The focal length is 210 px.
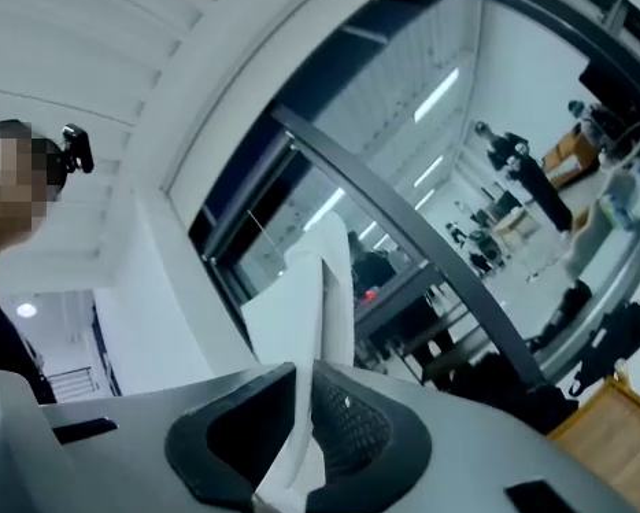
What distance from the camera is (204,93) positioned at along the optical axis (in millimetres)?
982

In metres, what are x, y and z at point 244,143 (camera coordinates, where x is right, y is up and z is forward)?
(-0.388, 0.599, 0.969)

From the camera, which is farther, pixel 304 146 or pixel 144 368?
pixel 144 368

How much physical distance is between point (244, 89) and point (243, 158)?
1.429 ft

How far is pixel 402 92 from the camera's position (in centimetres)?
255.7

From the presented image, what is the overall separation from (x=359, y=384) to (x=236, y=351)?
0.979 m

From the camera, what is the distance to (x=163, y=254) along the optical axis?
3.082 ft

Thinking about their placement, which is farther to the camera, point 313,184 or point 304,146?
point 313,184

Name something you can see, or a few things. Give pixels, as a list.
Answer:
- slipper (302, 313)

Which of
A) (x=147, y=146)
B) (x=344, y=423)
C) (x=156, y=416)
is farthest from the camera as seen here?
(x=147, y=146)

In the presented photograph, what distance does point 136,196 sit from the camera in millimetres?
1101

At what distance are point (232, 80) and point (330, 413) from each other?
5.164ft

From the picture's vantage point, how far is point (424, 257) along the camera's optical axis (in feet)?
2.176

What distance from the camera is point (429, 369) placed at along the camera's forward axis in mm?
1287

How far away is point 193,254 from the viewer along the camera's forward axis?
3.621ft

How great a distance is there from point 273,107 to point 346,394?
1185mm

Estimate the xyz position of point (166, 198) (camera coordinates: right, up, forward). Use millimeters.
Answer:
(-1105, 432, 1245)

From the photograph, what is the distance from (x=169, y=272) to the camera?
2.944 feet
